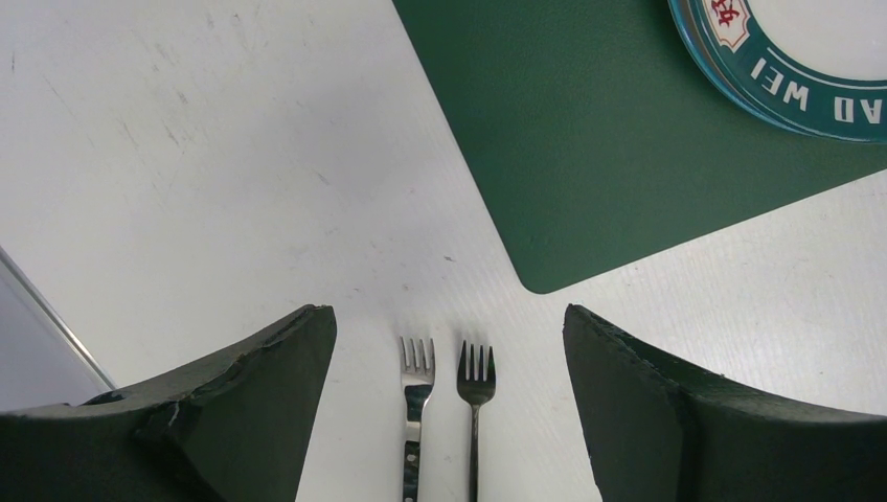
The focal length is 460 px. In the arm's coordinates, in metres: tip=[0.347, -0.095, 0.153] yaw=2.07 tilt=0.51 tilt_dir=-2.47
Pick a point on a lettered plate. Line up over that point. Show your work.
Lettered plate: at (790, 54)
Where the gripper would land: (469, 203)
Error right in the picture ≈ 0.151 m
Error up in the picture ≈ 0.083 m
Picture right, in the arm's axes = (cos(yaw), sin(yaw)) = (cos(2.07), sin(2.07)) = (-0.479, 0.878)
Picture up, in the arm's axes = (-sin(yaw), cos(yaw)) = (-0.878, -0.479)
Move = error right · picture right + error up · picture up = 0.151 · (-0.479, 0.878) + 0.083 · (-0.878, -0.479) = (-0.145, 0.093) m
New position = tip + move = (0.347, -0.095) + (-0.145, 0.093) = (0.202, -0.002) m
Distance to move = √((-0.145)² + 0.093²) = 0.172 m
Lined up before the move (within 0.02 m)? 0.172 ≥ 0.02, so no
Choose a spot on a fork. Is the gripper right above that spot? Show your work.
Fork: at (475, 379)
Where the gripper would land: (469, 203)
Error right in the picture ≈ 0.006 m
Error up in the picture ≈ -0.124 m
Picture right, in the arm's axes = (cos(yaw), sin(yaw)) = (cos(2.07), sin(2.07)) = (-0.479, 0.878)
Picture up, in the arm's axes = (-sin(yaw), cos(yaw)) = (-0.878, -0.479)
Move = error right · picture right + error up · picture up = 0.006 · (-0.479, 0.878) + (-0.124) · (-0.878, -0.479) = (0.106, 0.065) m
New position = tip + move = (0.347, -0.095) + (0.106, 0.065) = (0.453, -0.030) m
Distance to move = √(0.106² + 0.065²) = 0.124 m
Lined up (within 0.02 m)? 0.124 ≥ 0.02, so no
